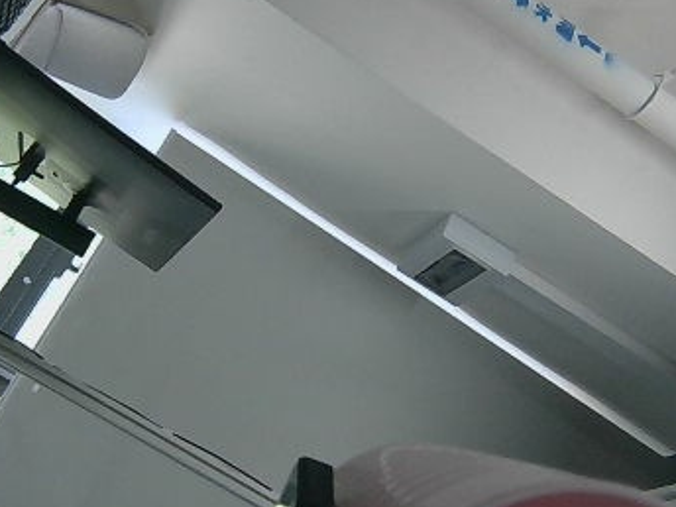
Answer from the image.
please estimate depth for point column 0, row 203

1.21 m

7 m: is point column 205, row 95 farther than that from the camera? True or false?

False

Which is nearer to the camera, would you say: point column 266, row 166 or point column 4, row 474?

Point column 4, row 474

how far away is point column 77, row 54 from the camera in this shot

2.57 m

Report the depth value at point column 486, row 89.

2.55 m

